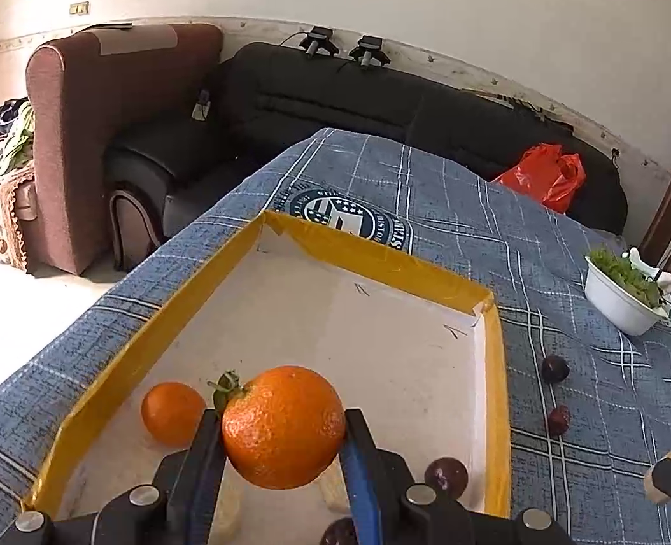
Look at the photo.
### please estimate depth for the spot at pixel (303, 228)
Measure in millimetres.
The spot at pixel (303, 228) sits 358 millimetres from the camera.

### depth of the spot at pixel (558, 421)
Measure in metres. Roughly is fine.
The spot at pixel (558, 421) appears at a camera distance of 0.27 metres.

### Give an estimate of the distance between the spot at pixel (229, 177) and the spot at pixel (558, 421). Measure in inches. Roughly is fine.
Straight-line distance, the spot at pixel (229, 177) to the spot at pixel (558, 421): 51 inches.

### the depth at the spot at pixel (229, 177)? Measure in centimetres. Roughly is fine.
The estimated depth of the spot at pixel (229, 177) from the camera is 134 centimetres.

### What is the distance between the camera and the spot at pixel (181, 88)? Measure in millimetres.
Along the camera's viewing axis, the spot at pixel (181, 88) is 1418 millimetres out.

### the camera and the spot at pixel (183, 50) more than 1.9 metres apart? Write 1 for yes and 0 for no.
0

